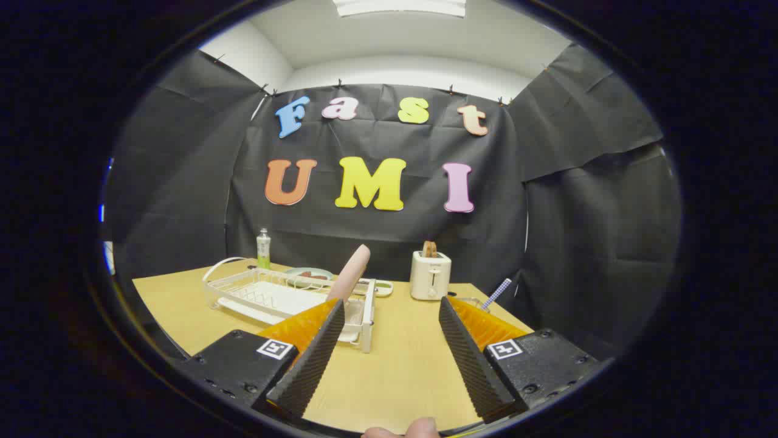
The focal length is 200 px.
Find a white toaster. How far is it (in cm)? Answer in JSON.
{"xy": [430, 268], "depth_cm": 61.4}
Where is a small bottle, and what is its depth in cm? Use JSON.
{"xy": [263, 239], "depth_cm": 64.6}
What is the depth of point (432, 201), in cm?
99.6
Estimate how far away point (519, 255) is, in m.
0.949
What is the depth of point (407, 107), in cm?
101.0
